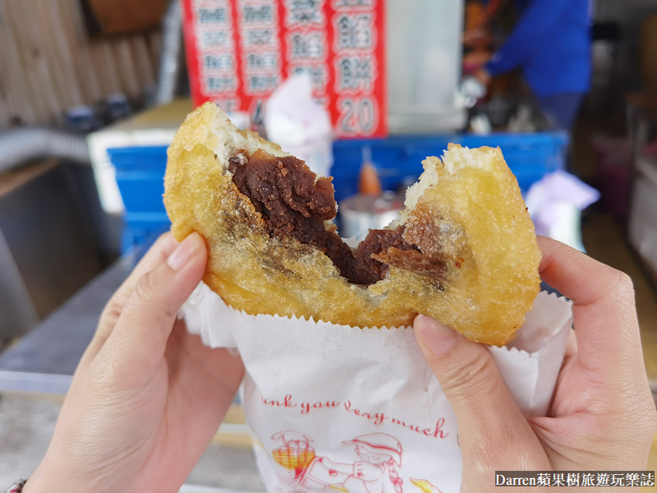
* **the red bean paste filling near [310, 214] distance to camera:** 168 mm.
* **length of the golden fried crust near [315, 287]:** 110 mm.
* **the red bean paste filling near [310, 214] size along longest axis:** 69 mm.
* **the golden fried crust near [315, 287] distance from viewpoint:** 171 mm.
